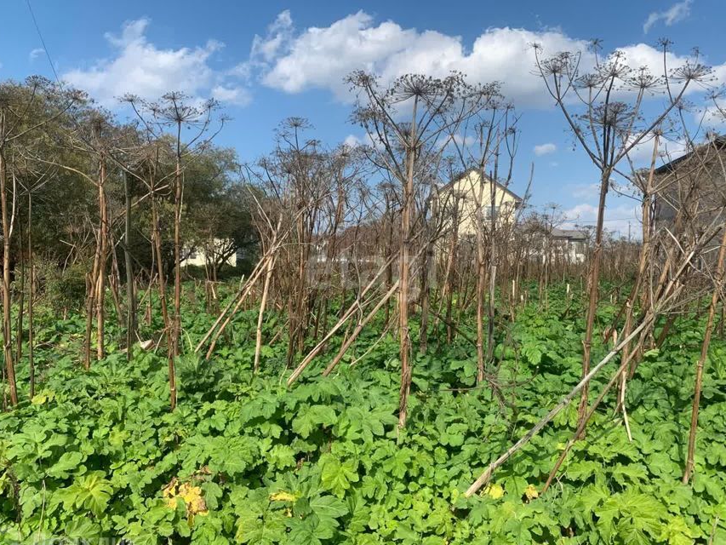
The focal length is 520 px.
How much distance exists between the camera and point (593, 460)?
9.63 ft

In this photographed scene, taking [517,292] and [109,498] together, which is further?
[517,292]

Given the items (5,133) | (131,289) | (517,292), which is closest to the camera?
(5,133)

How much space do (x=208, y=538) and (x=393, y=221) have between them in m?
3.43

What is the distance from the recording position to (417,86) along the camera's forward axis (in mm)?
3020

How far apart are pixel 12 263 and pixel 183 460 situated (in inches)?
407

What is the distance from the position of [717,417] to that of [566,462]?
1.17 meters

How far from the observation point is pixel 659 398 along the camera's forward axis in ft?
11.1

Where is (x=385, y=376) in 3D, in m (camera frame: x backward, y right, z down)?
(-3.74, 0.16, 0.75)

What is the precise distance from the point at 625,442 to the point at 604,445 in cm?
11

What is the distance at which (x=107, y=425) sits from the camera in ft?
10.8

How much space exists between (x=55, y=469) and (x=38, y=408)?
847 millimetres

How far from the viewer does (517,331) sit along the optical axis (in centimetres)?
514

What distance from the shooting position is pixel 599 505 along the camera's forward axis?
260cm

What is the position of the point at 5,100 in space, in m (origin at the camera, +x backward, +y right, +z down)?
(-3.51, -2.39, -1.15)

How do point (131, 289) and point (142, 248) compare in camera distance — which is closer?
point (131, 289)

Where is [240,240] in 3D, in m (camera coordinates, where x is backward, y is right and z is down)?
(-20.93, -4.91, -1.28)

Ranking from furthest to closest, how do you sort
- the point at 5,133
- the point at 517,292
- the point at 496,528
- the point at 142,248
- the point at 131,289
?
the point at 142,248 > the point at 517,292 > the point at 131,289 > the point at 5,133 > the point at 496,528

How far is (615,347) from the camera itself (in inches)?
96.6

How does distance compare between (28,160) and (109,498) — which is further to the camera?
(28,160)

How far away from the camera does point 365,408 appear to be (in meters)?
3.16

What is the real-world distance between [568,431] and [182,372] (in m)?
2.60

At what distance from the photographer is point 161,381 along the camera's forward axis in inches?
146
